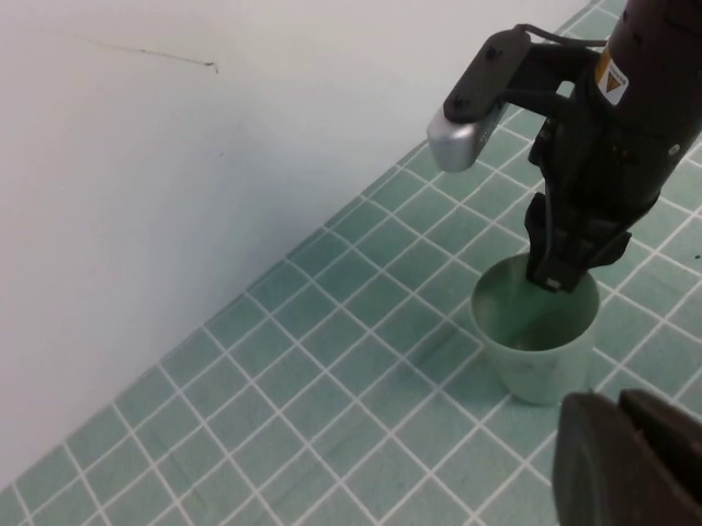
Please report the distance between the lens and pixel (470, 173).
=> 61.9 cm
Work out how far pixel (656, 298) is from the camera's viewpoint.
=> 48.3 cm
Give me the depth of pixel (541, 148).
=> 36.2 cm
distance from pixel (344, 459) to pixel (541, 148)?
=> 25.4 cm
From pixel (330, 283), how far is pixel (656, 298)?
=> 25.8 cm
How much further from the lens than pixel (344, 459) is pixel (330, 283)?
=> 10.9 cm
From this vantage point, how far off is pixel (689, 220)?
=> 51.7 cm
